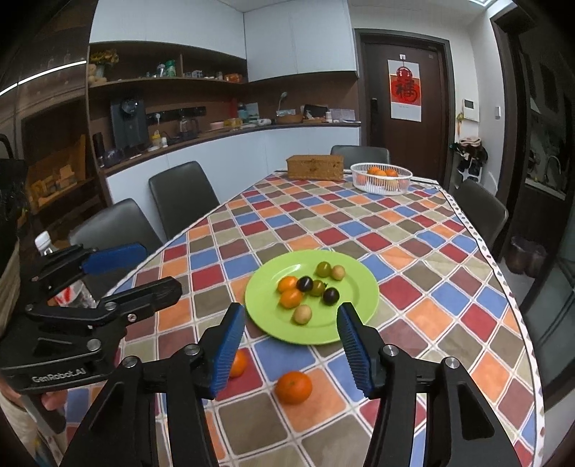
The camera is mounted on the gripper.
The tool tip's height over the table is 6.5 in.
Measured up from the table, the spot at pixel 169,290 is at 7.5 in.
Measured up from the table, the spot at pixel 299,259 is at 0.7 in.
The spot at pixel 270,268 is 0.7 in above the table.
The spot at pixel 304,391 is 1.0 in above the table.
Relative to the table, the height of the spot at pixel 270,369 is 0.0 in.
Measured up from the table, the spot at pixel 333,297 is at 0.8 in.
